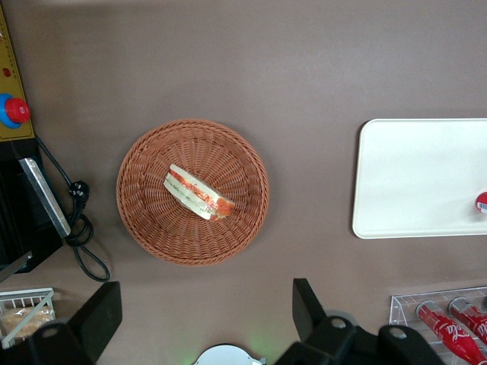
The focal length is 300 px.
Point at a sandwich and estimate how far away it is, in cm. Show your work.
Position in the image: (198, 195)
Edge pixels: (166, 176), (226, 216)
Apparent size = √((226 − 166)² + (216 − 176)²) = 72 px
Real size ≈ 14.5 cm
Depth = focal length × real size ÷ apparent size = 300 × 14.5 ÷ 72 = 60.4 cm
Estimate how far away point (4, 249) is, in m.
0.477
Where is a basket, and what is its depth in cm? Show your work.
Position in the image: (145, 216)
Edge pixels: (116, 192), (268, 192)
Apparent size = 268 − 116 = 152 px
Real size ≈ 29.2 cm
Depth = focal length × real size ÷ apparent size = 300 × 29.2 ÷ 152 = 57.6 cm
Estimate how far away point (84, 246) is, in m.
0.636
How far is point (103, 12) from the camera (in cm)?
54.1
